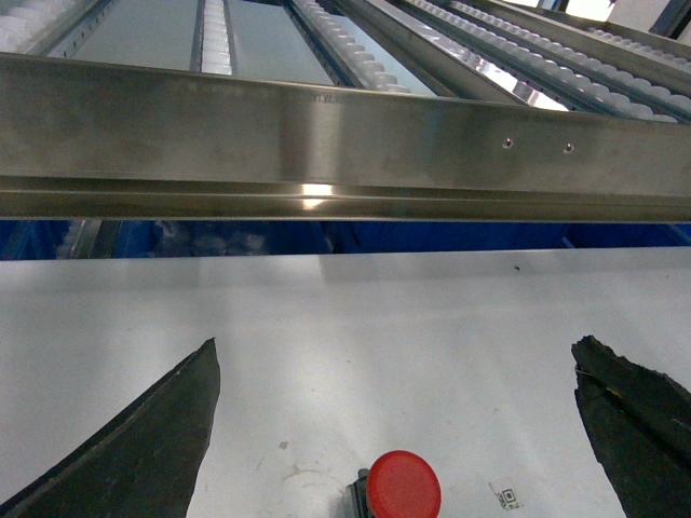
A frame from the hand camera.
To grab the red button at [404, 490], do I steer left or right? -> Right.
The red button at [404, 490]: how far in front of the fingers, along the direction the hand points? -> Approx. 5.2 cm.
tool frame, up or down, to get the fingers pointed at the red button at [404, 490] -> Down.
